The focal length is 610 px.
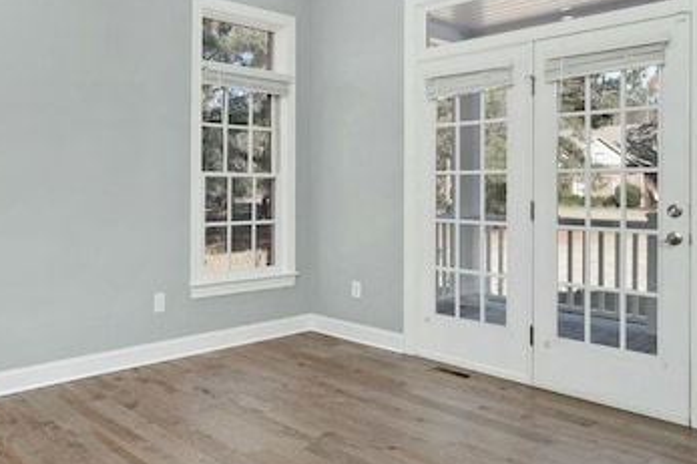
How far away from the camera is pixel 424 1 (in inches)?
173

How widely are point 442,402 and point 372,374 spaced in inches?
22.6

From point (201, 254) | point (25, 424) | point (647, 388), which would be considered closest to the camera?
point (25, 424)

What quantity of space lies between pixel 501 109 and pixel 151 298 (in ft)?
8.69

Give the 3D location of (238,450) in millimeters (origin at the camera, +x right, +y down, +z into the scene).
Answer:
(-531, 1010, 2918)

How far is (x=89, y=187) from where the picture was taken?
12.0 ft

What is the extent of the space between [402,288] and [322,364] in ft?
2.75

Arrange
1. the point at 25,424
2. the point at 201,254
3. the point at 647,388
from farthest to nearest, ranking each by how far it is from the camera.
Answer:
the point at 201,254 → the point at 647,388 → the point at 25,424

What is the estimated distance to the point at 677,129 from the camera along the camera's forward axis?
3509mm

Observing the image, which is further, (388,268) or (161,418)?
(388,268)

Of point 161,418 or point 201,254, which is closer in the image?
point 161,418

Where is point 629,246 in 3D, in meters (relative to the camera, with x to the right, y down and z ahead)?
(1.49, 0.05, 3.73)

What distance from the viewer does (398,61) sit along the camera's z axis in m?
4.59

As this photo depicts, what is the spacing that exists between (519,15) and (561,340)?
203 centimetres

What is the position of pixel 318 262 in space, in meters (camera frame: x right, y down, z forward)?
(-0.28, 0.24, 5.24)

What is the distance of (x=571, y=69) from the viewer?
3.82m

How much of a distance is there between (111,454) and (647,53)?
341cm

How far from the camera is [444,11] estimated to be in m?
4.36

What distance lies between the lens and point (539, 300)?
4079mm

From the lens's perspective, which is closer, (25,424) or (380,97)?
(25,424)

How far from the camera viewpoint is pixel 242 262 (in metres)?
4.78

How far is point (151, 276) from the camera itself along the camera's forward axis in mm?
4084

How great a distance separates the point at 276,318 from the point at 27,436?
237 centimetres
